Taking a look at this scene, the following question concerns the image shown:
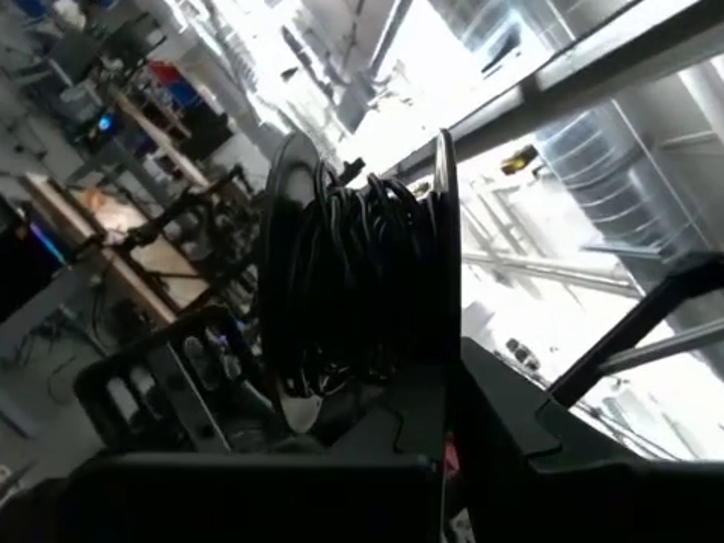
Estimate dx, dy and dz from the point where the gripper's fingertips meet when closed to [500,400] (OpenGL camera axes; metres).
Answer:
(0.003, 0.001, 0.037)

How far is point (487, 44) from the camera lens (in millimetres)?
2434

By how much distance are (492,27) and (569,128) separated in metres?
0.629

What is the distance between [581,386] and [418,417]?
70.2 cm

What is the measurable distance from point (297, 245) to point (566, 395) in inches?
26.58

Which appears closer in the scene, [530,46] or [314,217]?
[314,217]

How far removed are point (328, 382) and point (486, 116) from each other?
2.331m

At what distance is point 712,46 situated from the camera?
1.029 meters

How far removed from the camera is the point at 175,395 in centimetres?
18.2

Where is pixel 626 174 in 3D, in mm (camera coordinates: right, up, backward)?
(1344, 494, -2387)

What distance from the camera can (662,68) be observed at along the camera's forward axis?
119.1 centimetres

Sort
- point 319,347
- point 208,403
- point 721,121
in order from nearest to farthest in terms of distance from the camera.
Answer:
point 319,347 → point 208,403 → point 721,121

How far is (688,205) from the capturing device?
2.427 meters

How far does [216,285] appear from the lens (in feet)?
8.618

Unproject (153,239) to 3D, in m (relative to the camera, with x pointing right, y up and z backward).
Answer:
(-0.986, 0.153, -2.380)

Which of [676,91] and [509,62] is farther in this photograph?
[509,62]

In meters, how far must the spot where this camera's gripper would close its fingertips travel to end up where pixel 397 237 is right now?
0.029

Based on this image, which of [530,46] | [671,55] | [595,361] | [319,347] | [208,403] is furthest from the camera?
[530,46]

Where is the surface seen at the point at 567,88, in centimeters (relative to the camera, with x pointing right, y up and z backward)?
(67.9, 60.4, -156.6)

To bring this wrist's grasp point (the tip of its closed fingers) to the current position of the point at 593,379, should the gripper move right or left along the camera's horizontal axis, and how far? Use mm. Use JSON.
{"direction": "right", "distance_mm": 317}

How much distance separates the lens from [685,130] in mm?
2194

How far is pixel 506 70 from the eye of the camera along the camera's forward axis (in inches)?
96.79

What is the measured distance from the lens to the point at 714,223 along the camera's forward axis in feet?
7.950

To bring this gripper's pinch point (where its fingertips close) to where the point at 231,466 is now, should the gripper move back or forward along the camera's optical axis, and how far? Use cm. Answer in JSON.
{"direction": "back", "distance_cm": 7.2}

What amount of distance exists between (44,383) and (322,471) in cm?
279.2

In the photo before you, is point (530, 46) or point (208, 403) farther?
point (530, 46)

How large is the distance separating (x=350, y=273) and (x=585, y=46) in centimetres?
162.7
